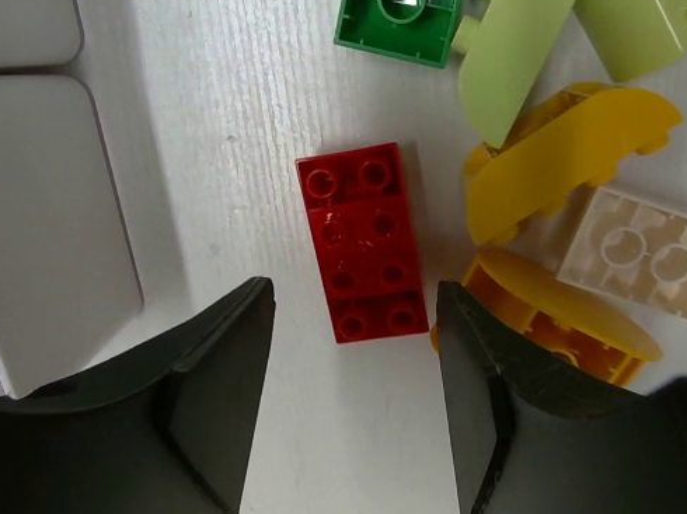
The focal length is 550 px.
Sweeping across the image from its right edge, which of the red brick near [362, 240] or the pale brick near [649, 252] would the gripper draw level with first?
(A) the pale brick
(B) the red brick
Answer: A
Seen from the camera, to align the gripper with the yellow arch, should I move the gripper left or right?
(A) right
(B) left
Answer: A
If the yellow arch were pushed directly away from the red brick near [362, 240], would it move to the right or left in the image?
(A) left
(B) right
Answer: B
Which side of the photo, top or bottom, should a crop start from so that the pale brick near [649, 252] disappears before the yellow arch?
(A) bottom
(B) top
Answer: A
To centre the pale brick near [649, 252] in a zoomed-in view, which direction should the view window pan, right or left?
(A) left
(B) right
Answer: B
